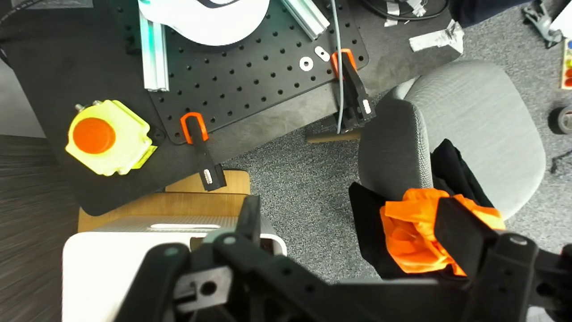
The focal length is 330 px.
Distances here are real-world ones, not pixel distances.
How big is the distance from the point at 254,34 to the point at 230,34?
0.158 feet

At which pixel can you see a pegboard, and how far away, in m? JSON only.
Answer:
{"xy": [250, 101], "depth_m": 0.451}

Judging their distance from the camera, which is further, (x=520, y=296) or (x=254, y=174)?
(x=254, y=174)

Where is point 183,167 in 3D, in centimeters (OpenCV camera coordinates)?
(-14.4, 0.5, 45.3)

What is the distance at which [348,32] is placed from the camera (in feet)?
1.521

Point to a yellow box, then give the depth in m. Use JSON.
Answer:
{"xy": [120, 154], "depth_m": 0.380}

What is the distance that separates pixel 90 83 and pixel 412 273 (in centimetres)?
58.6

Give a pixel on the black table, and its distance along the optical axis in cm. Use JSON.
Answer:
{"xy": [71, 66], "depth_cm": 42.8}

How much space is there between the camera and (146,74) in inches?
16.28

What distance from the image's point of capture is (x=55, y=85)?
42.7cm

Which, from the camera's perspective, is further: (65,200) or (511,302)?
(65,200)

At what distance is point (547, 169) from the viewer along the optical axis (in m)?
1.397

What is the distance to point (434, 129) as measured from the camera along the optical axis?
844 millimetres

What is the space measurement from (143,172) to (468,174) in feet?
2.035

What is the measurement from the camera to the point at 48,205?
0.720 metres

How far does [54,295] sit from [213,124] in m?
0.581

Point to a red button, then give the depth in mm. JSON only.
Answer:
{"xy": [93, 135], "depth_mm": 350}

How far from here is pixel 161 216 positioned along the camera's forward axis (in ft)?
1.901

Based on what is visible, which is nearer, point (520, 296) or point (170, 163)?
point (520, 296)

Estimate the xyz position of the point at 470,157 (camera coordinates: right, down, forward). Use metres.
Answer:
(0.481, -0.016, 0.862)

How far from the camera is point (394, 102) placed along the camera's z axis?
674mm
